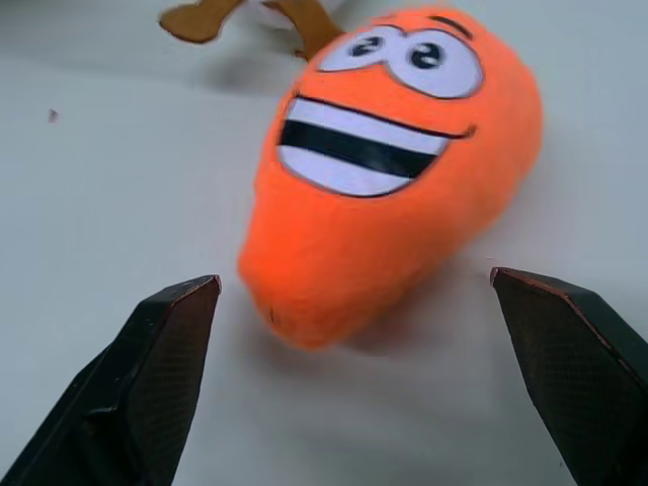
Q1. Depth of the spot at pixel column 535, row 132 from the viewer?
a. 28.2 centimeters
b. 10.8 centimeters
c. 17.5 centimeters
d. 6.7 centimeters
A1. b.

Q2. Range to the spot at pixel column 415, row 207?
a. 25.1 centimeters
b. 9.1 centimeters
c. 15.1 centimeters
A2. b.

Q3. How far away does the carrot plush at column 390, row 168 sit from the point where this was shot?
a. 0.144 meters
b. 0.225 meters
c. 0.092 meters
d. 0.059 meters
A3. c.

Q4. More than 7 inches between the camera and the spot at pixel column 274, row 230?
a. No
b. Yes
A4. a.

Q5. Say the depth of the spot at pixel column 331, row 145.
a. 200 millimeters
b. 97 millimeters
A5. b.

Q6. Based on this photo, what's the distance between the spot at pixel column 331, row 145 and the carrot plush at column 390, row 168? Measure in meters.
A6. 0.016 meters

